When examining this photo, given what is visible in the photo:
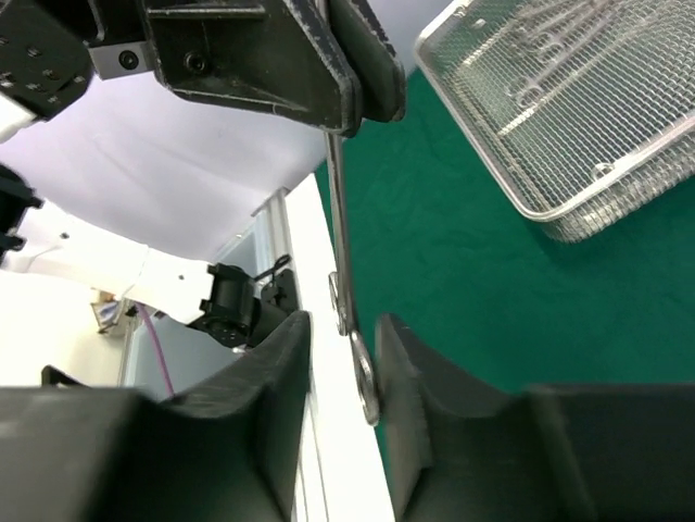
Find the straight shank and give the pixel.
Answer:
(339, 218)

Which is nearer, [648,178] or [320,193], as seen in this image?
[648,178]

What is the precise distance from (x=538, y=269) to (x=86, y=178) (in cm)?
69.3

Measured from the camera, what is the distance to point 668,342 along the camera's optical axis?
0.991 ft

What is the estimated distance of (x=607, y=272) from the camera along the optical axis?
34.9cm

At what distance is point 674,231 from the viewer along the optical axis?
326 millimetres

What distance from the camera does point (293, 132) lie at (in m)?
0.714

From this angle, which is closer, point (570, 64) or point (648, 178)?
point (648, 178)

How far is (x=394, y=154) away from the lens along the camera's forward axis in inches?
23.57

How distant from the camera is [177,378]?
766 millimetres

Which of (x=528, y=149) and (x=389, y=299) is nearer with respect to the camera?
(x=528, y=149)

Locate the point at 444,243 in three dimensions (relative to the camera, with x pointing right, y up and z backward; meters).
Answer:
(0.111, 0.018, -0.478)

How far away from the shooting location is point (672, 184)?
0.335 m

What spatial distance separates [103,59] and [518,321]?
1.187ft

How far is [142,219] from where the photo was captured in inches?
30.77

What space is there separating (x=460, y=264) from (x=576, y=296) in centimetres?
12.1

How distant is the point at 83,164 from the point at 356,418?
1.911 feet

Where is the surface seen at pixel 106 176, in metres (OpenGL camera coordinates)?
(-0.395, 0.137, -0.703)
